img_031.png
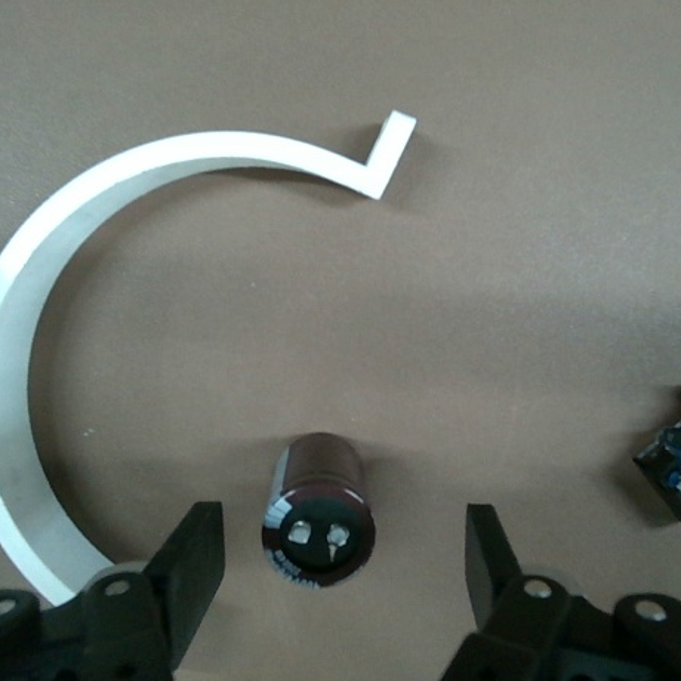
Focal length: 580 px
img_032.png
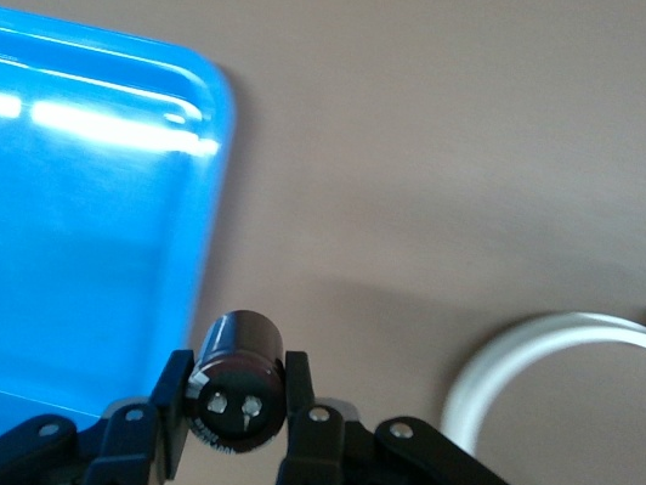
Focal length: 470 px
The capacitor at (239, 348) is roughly 0.027 meters across.
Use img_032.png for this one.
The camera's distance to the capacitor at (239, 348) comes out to 0.142 meters.
